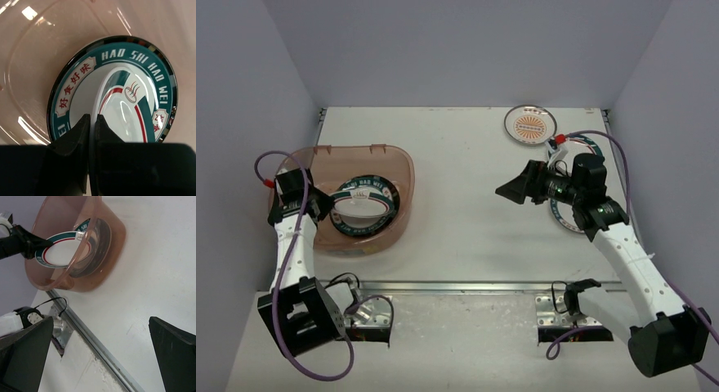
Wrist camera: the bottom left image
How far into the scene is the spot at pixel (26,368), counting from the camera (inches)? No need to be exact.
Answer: Close to 4 in.
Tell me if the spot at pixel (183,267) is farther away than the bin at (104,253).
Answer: Nope
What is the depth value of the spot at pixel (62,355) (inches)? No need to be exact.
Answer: Around 23 in.
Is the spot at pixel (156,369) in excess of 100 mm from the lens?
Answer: Yep
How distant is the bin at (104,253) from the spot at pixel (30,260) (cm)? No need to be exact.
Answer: The distance is about 32 cm.
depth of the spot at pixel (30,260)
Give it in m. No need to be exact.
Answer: Its depth is about 0.64 m.
